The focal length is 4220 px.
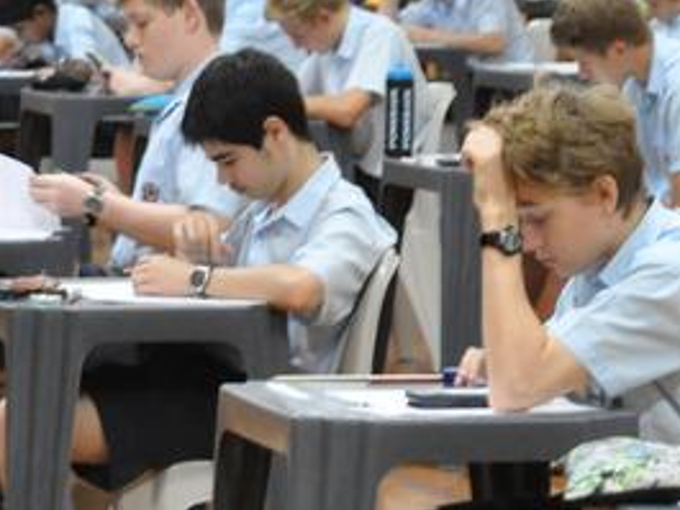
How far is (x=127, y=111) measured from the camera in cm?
1246

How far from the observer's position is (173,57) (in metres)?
7.94

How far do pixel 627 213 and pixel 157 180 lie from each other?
2.33 metres

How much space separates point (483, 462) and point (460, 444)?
0.77 ft

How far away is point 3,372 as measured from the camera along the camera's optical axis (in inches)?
274

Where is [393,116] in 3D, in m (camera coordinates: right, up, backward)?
(0.14, 0.37, -11.21)

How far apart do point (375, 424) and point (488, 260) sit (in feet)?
0.96

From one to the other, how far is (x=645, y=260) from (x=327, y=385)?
56 centimetres

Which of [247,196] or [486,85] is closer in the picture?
[247,196]

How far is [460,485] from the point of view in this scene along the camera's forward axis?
928 cm

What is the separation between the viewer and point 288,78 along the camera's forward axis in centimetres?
657

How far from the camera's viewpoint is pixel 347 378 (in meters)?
5.75

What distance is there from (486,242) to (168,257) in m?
1.55

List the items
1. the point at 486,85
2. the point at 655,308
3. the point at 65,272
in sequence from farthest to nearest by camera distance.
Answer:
the point at 486,85 → the point at 65,272 → the point at 655,308

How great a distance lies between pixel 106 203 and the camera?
7.26 meters

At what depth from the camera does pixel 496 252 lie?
17.3ft

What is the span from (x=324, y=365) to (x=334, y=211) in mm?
261

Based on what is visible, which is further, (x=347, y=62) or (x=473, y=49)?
(x=473, y=49)

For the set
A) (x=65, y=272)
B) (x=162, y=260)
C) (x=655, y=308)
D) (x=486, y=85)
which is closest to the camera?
(x=655, y=308)

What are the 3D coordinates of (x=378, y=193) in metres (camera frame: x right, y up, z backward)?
(0.10, 0.17, -11.47)

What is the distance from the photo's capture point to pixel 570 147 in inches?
206

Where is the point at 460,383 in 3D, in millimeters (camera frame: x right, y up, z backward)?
(161, -171, -5617)
